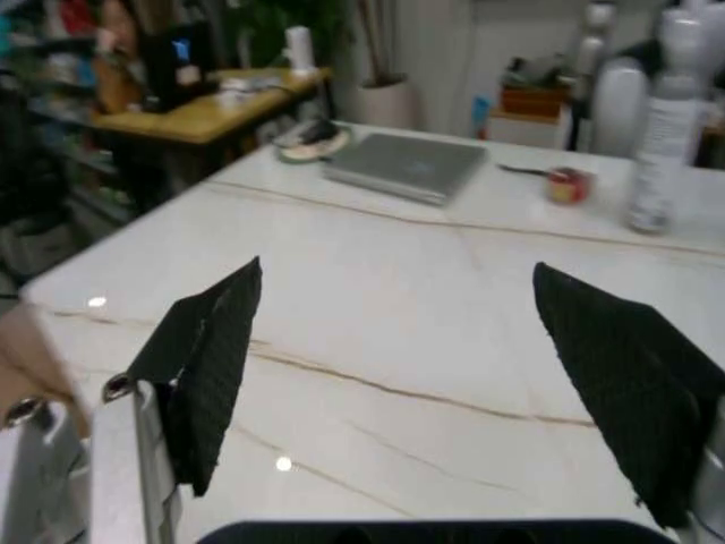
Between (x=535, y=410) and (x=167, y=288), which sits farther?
(x=167, y=288)

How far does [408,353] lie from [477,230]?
9.26 inches

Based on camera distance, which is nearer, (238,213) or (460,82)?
(238,213)

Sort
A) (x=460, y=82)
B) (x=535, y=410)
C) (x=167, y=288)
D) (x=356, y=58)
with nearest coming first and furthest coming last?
1. (x=535, y=410)
2. (x=167, y=288)
3. (x=460, y=82)
4. (x=356, y=58)

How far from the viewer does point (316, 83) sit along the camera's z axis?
1.829m

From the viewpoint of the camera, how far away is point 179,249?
71.8 centimetres

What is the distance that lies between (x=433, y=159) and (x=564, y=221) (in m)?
0.281

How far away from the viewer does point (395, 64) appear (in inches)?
107.15

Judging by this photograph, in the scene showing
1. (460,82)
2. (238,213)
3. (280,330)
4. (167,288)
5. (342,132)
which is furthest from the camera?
(460,82)

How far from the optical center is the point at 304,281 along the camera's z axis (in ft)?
1.880

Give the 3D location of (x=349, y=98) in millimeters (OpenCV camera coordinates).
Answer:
(-80, -1129, 3152)

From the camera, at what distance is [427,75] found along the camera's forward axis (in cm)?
264.6

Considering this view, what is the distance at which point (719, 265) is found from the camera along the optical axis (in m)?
0.449

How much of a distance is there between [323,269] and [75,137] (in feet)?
11.500

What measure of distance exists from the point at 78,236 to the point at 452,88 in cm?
291.2

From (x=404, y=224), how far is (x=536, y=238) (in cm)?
20.8

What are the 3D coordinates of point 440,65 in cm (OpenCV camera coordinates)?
(57.1, -109.4, 256.5)

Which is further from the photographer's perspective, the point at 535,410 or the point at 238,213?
the point at 238,213

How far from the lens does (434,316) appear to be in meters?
0.472

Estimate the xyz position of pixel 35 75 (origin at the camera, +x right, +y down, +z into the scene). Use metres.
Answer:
(-2.778, -1.273, 3.128)

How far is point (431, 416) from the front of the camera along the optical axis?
0.374 meters

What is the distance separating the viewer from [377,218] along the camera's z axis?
26.32 inches

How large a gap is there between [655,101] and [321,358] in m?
0.481
